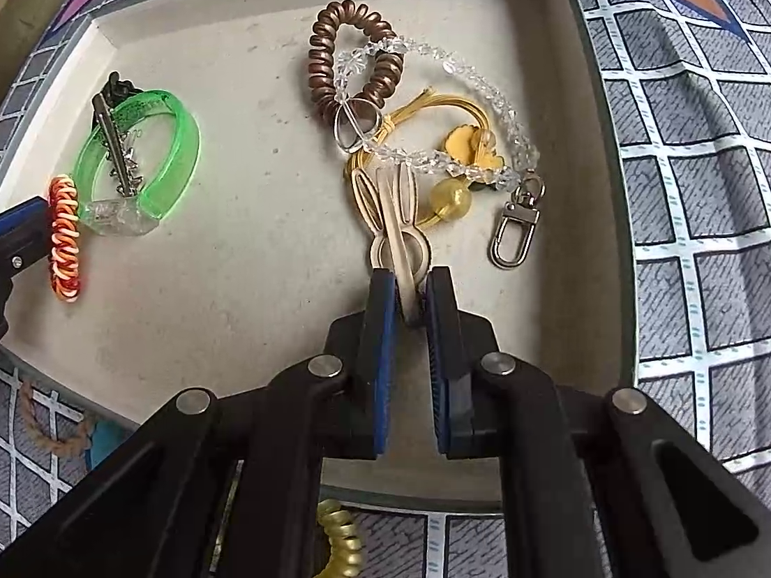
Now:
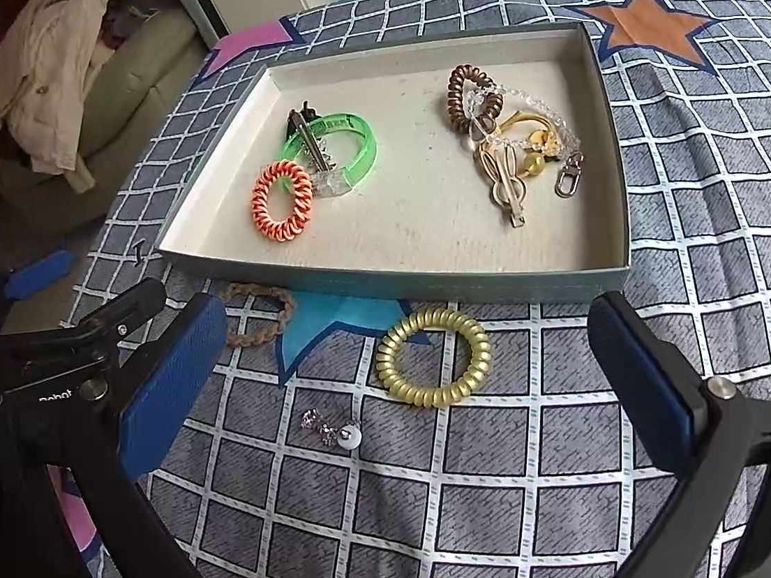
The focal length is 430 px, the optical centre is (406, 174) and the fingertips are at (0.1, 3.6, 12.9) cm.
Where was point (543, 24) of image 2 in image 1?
out of view
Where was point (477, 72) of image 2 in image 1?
[364, 13]
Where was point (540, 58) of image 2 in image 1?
out of view
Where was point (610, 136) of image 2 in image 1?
[599, 137]
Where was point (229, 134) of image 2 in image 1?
[38, 123]
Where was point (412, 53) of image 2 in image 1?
out of view
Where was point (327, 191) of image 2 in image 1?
[125, 227]
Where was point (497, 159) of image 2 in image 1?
[381, 188]
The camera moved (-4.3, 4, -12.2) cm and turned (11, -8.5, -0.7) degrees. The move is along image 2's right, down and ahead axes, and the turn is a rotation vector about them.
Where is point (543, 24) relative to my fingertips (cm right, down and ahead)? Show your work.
Match in image 1: out of view, so can't triangulate
Depth ~ 30.4 cm
Right of the camera ~ 10.5 cm
Down from the camera ~ -11.5 cm
From the fingertips = (right, down, depth) - fingertips = (10.5, -11.5, 30.4) - (0.1, 3.6, 12.9) = (10.4, -15.1, 17.5) cm
If I closed now, would that point be between the fingertips? no
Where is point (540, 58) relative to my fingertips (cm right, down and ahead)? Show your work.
Match in image 1: out of view, so can't triangulate
Depth ~ 32.6 cm
Right of the camera ~ 10.8 cm
Down from the camera ~ -9.3 cm
From the fingertips = (right, down, depth) - fingertips = (10.8, -9.3, 32.6) - (0.1, 3.6, 12.9) = (10.7, -12.9, 19.7) cm
If I closed now, would that point be between the fingertips? no
